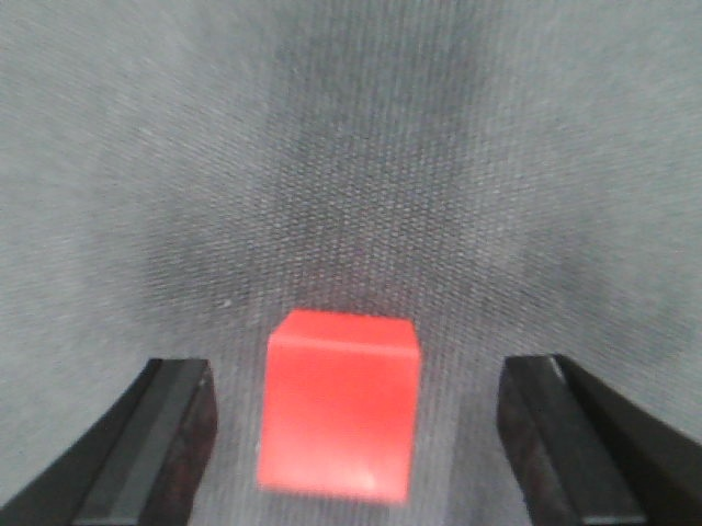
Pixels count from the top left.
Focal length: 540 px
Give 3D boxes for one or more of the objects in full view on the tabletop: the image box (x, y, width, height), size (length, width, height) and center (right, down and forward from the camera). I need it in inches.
- red block: [258, 310, 162, 193], [1.3, 1.3, 1.4], [-0.1, 1.2, 5.3] in

